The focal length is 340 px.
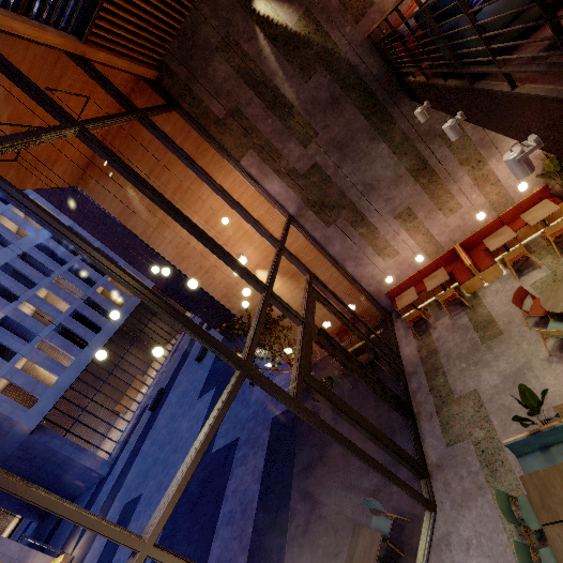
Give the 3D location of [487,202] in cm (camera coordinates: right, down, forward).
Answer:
(541, -205, 902)

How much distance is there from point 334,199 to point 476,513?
751 centimetres

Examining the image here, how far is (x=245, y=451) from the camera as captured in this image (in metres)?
12.9

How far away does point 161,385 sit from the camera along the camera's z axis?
101ft

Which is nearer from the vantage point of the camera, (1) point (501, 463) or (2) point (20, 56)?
(1) point (501, 463)

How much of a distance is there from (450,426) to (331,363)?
5198 mm

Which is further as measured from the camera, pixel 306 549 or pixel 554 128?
pixel 306 549

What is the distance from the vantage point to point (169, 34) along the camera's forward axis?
319 inches

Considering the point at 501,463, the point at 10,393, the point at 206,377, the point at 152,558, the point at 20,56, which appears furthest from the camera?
the point at 10,393

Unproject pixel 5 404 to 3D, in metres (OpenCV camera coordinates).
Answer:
(-18.16, 8.13, 22.49)

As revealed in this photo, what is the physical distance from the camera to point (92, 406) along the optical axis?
111ft

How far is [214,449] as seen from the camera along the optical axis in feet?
48.8

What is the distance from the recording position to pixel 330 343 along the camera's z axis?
275 inches

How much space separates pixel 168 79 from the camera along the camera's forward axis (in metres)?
8.55

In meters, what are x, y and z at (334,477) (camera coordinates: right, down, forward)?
(1.32, 4.89, 8.27)

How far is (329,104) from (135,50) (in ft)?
14.8

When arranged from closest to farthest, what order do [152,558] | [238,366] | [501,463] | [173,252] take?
[152,558], [238,366], [501,463], [173,252]

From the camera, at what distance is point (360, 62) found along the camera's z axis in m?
7.87

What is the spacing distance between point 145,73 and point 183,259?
503cm

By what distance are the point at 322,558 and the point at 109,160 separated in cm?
873

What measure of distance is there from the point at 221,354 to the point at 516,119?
4.09 metres

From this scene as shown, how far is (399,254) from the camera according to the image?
10.1 metres

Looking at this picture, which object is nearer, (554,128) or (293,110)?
(554,128)
